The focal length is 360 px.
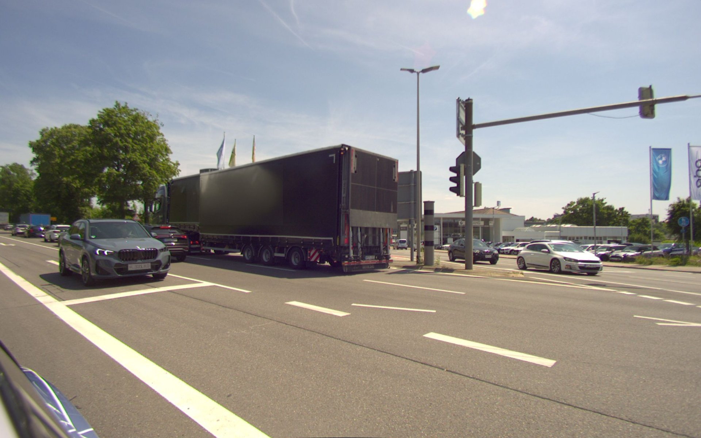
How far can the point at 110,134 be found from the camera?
1759 inches

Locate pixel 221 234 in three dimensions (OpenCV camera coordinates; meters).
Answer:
(-5.47, 0.72, 16.09)

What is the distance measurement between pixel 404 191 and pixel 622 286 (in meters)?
6.59

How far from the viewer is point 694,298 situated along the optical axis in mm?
7901

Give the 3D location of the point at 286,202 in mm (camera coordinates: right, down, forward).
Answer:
(-2137, -526, 13178)

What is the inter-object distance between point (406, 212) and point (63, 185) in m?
69.0

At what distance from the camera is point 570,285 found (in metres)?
9.83

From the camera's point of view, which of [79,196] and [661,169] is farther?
[79,196]

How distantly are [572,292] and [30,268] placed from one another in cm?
1677

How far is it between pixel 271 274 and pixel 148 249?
12.0 ft

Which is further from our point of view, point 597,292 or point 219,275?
point 219,275

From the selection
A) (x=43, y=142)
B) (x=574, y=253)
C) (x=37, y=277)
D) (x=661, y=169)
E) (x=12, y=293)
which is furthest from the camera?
(x=43, y=142)

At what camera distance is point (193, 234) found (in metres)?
17.2

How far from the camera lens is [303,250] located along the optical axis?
40.7ft

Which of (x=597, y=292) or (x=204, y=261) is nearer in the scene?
(x=597, y=292)

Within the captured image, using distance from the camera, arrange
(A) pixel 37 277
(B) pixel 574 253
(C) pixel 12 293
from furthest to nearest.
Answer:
(B) pixel 574 253 > (A) pixel 37 277 > (C) pixel 12 293

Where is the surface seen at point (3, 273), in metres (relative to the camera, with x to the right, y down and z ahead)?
(-10.56, 1.69, 11.27)

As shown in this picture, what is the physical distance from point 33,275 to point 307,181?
8.61 m

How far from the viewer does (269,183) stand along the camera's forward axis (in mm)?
13994

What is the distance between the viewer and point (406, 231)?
12.3 meters

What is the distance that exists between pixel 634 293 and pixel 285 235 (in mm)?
10008

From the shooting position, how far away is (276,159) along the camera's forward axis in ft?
45.1

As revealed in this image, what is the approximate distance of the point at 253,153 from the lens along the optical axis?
134 feet
